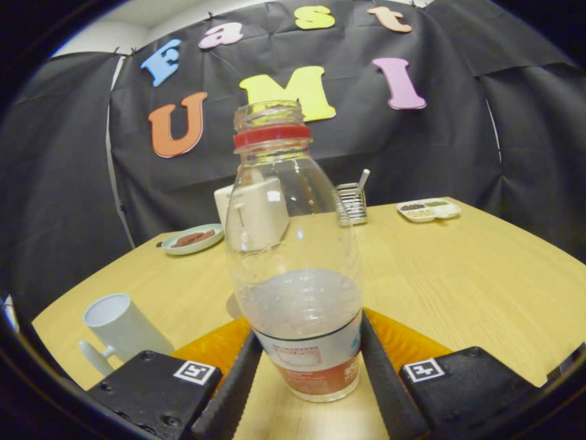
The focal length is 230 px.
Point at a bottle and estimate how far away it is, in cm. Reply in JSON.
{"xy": [291, 247], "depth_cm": 9.0}
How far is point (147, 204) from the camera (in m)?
0.87
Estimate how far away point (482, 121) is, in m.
0.60
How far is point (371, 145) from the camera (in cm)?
70.0
